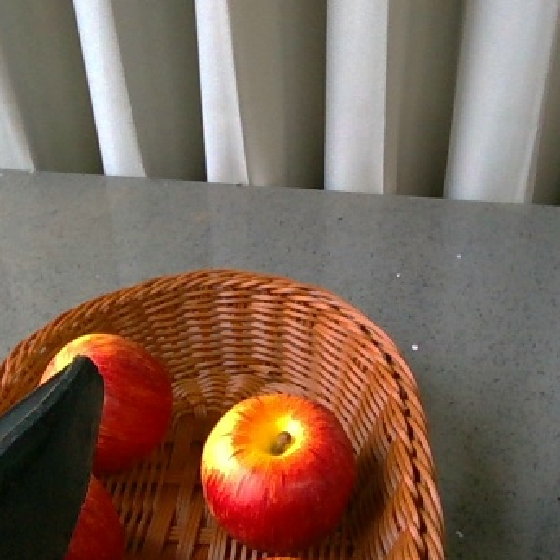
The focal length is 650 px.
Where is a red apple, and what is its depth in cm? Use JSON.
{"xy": [277, 463], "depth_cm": 28.9}
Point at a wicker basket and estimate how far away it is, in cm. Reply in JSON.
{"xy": [238, 336], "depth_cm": 43.6}
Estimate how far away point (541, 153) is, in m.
0.655
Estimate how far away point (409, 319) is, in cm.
50.8
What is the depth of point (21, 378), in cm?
36.2
